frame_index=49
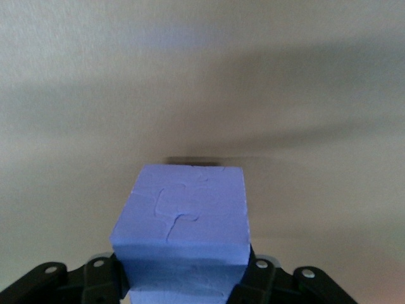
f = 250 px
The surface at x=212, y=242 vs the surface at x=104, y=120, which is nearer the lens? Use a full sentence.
In this photo, of the surface at x=212, y=242 and the surface at x=104, y=120, the one closer to the camera is the surface at x=212, y=242.
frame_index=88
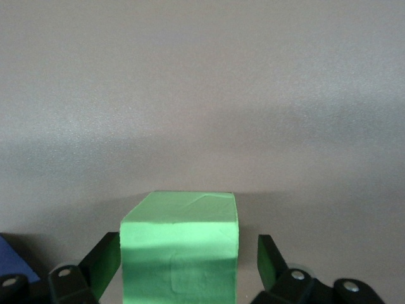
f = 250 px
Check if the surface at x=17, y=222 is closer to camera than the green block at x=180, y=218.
No.
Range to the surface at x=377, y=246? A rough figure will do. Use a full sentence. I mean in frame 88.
Looking through the camera, the surface at x=377, y=246 is about 7 inches away.
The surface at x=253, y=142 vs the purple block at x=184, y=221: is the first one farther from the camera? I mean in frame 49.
Yes.
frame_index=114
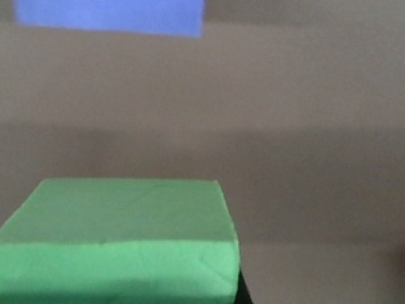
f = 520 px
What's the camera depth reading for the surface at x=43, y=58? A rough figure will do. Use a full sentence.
The camera is separated from the surface at x=43, y=58 by 9 inches.
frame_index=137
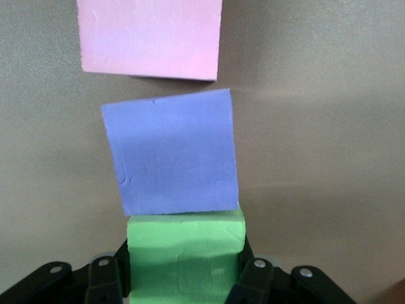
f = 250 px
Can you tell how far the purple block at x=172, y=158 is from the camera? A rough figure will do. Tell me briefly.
The purple block at x=172, y=158 sits 5 inches from the camera.
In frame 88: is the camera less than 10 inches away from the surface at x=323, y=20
Yes.
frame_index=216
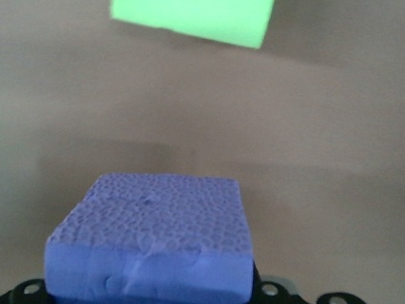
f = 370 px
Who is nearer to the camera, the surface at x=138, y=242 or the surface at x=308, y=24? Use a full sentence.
Of the surface at x=138, y=242 and the surface at x=308, y=24, nearest the camera position is the surface at x=138, y=242.
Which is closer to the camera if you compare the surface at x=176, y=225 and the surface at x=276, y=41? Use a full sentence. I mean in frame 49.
Of the surface at x=176, y=225 and the surface at x=276, y=41, the one in front from the camera's view is the surface at x=176, y=225.
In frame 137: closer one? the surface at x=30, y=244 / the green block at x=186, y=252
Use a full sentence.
From the camera's viewpoint, the closer of the surface at x=30, y=244 and the green block at x=186, y=252 is the green block at x=186, y=252.
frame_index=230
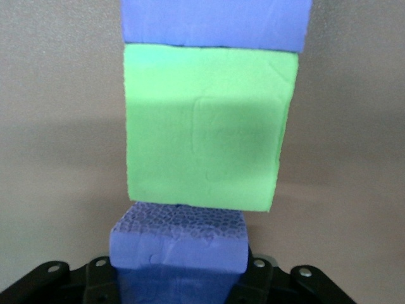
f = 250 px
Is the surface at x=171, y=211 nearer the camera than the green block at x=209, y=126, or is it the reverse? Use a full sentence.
Between the surface at x=171, y=211 and the green block at x=209, y=126, the one closer to the camera is the green block at x=209, y=126.
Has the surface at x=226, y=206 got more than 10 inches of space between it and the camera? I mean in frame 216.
No.
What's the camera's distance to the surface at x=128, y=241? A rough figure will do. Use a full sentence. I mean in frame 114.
Measured from the camera, the surface at x=128, y=241 is 5 inches away.
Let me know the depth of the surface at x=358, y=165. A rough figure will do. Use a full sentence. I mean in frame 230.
The estimated depth of the surface at x=358, y=165 from the camera is 6 inches.
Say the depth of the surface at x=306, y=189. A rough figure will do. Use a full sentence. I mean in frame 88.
The distance from the camera to the surface at x=306, y=189 is 7 inches.
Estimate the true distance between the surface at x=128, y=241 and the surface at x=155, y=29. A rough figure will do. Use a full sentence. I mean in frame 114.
From the surface at x=128, y=241 to the surface at x=155, y=29 it is 3 inches.
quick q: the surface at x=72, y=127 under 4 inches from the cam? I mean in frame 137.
No.
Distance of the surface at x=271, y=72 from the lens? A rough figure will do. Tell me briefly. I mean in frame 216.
The depth at the surface at x=271, y=72 is 8 inches.
